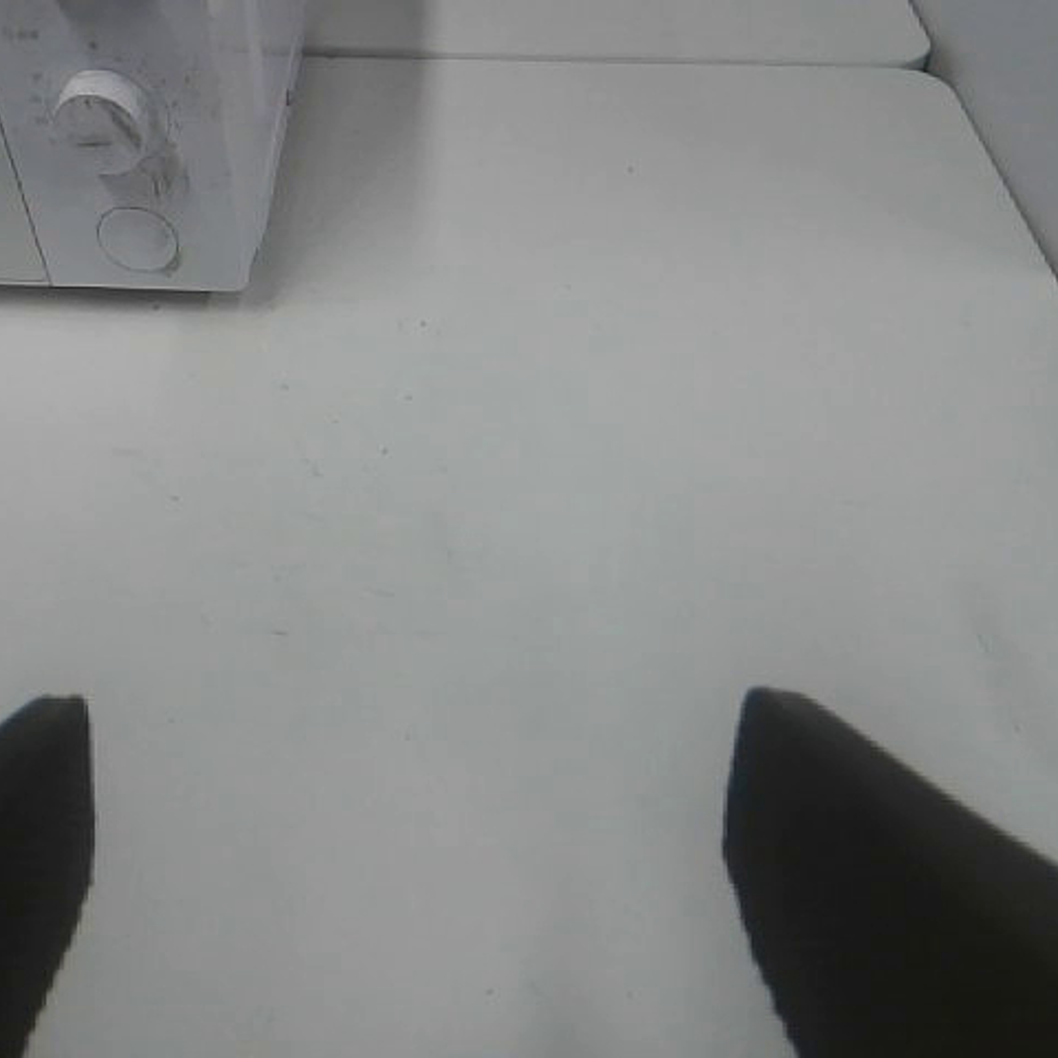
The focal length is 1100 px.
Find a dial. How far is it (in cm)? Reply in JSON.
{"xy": [111, 122], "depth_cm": 43.3}
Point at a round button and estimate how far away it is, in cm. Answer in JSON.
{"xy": [135, 236], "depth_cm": 49.6}
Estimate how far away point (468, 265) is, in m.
0.56
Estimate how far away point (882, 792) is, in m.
0.09
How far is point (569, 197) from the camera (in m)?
0.60
